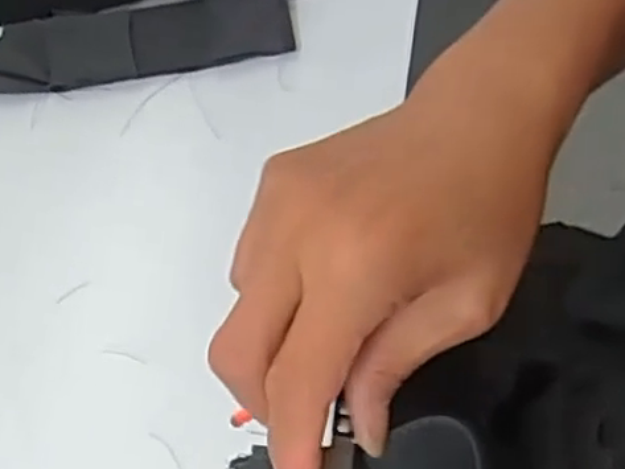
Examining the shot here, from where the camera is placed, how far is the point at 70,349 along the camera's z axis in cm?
43.4

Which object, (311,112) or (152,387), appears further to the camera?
(311,112)

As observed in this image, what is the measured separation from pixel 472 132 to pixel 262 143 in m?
0.255

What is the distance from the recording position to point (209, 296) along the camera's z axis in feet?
1.475

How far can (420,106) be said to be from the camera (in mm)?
260

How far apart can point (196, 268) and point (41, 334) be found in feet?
0.302

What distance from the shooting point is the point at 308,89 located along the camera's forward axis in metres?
0.504

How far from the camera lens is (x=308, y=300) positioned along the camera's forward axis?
0.723 ft

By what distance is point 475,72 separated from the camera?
0.267 meters

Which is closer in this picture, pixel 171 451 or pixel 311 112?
pixel 171 451

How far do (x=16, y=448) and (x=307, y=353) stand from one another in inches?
10.04

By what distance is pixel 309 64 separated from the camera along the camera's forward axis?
50.8cm

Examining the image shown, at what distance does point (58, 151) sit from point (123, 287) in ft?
0.315

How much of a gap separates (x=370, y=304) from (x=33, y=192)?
1.023 feet

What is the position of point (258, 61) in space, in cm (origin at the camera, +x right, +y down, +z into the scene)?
(-3.3, -10.5, 50.3)

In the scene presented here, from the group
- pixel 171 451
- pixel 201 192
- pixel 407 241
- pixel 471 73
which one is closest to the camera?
pixel 407 241

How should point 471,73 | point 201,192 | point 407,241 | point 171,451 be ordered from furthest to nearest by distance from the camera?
point 201,192, point 171,451, point 471,73, point 407,241

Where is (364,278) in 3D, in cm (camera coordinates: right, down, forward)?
(1.2, 1.1, 21.8)

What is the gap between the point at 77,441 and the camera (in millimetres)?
416

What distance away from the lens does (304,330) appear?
22.1cm

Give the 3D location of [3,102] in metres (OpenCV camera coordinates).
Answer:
(-0.188, -0.081, 0.484)

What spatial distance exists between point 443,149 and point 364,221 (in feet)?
0.130

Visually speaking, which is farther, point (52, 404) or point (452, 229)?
point (52, 404)
